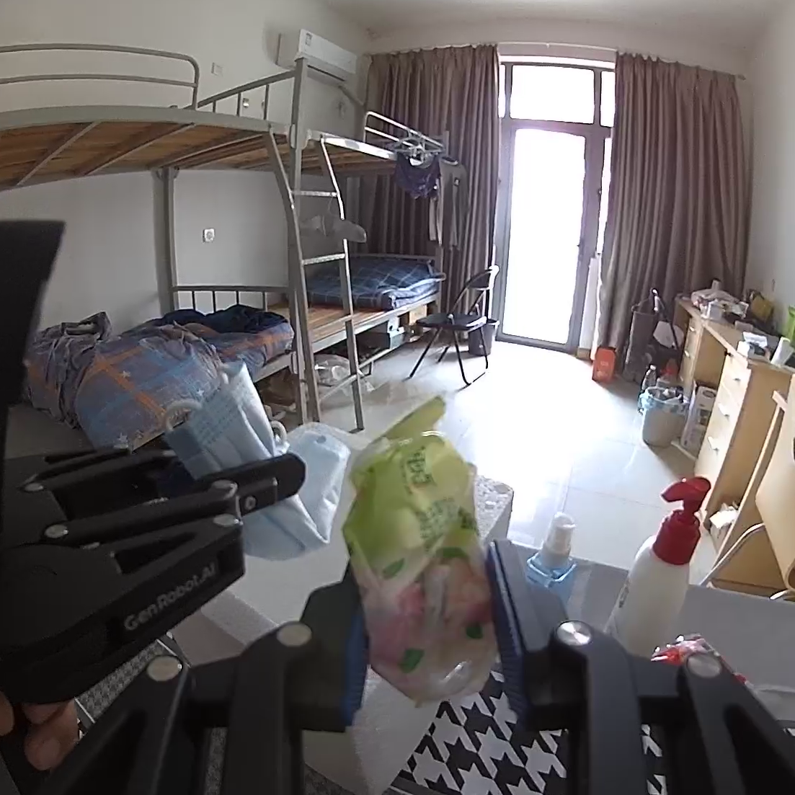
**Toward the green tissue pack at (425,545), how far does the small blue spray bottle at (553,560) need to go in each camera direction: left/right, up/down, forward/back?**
Left: 9.0 cm; up: 6.5 cm; back: 20.8 cm.

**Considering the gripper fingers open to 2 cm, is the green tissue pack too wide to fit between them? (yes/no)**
Yes.

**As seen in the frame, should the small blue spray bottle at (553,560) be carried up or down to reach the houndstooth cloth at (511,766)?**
Down.

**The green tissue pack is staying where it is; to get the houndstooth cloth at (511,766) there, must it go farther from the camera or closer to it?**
Closer.

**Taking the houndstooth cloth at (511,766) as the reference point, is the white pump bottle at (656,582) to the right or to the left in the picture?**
Right.

